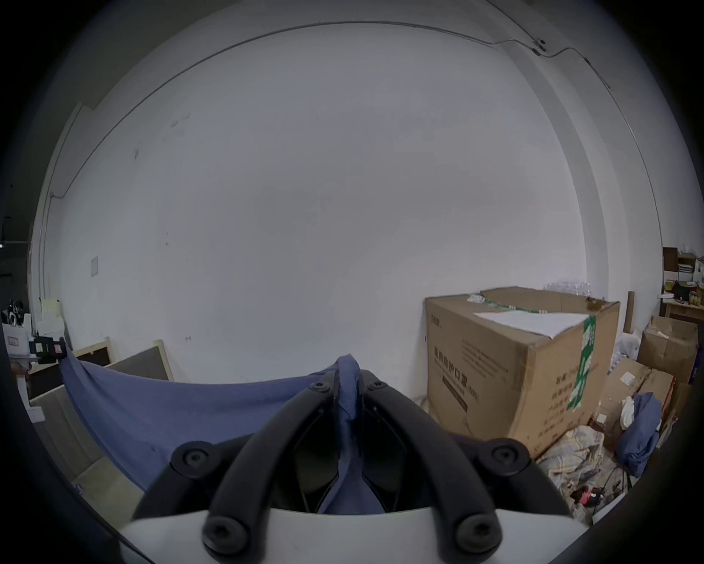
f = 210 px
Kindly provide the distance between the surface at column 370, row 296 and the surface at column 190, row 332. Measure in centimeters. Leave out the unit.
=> 100.2
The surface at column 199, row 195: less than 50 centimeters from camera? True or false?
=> False
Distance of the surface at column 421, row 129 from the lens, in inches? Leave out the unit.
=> 32.6
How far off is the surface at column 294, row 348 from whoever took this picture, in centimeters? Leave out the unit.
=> 90.7
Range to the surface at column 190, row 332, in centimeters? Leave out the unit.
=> 90.7
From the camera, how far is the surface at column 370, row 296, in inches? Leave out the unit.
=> 35.1
